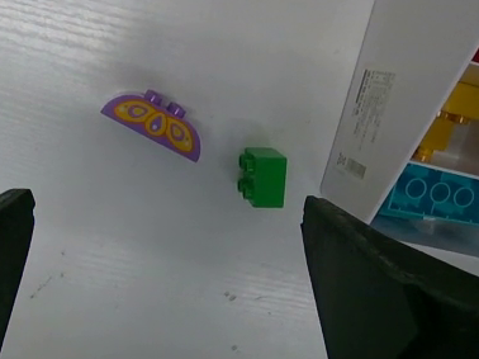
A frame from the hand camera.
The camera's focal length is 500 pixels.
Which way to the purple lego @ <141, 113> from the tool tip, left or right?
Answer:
left
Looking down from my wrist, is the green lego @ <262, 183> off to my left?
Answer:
No
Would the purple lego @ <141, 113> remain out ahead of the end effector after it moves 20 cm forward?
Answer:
No
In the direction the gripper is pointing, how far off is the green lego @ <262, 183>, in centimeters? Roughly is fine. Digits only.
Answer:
9
